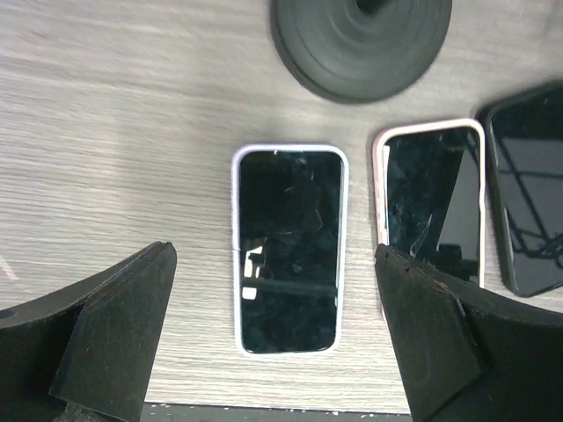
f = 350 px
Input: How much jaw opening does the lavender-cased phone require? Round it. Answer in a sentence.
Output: The real width of the lavender-cased phone is roughly 3in.
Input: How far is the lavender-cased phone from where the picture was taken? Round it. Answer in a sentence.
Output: The picture puts the lavender-cased phone at a depth of 9in.
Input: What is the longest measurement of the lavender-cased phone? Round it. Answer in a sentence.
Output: At its longest, the lavender-cased phone measures roughly 6in.
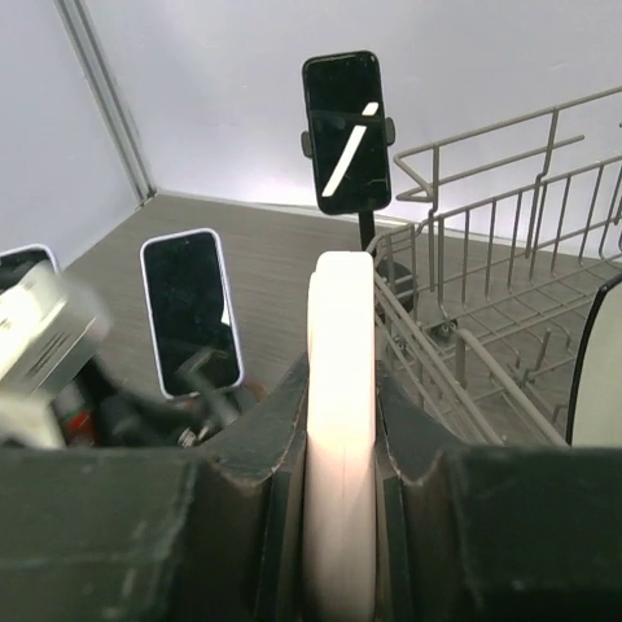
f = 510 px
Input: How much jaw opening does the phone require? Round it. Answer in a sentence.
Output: The real width of the phone is roughly 3in.
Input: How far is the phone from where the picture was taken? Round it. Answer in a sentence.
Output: The picture puts the phone at a depth of 19in.
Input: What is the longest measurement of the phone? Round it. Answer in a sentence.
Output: At its longest, the phone measures roughly 6in.
